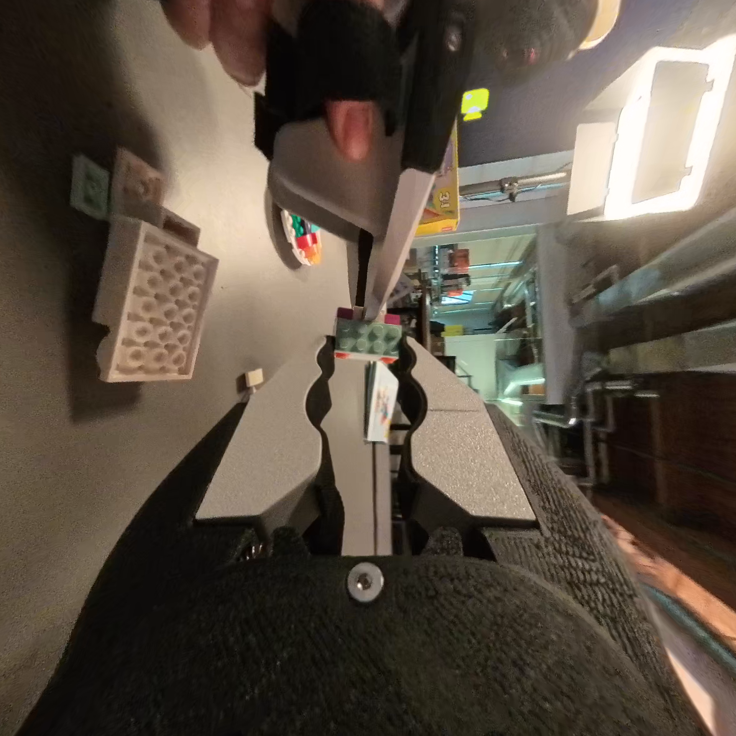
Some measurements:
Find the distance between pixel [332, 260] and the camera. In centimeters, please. 33.8 cm
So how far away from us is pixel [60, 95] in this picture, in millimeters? 93 mm
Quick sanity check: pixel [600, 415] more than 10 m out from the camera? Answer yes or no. no
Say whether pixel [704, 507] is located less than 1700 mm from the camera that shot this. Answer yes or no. no
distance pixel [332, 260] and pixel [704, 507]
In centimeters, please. 467.8 cm
